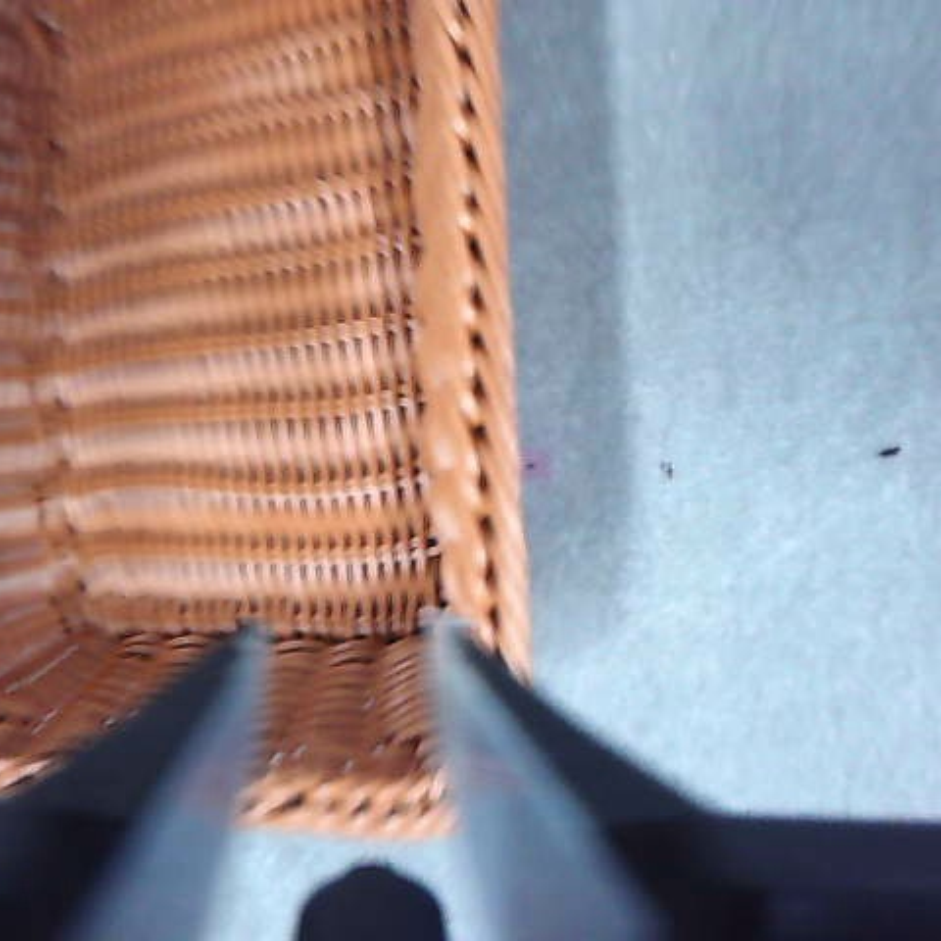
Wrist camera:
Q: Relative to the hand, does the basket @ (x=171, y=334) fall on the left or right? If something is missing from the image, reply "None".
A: Easy: left.
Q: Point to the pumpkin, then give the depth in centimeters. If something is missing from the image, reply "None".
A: None
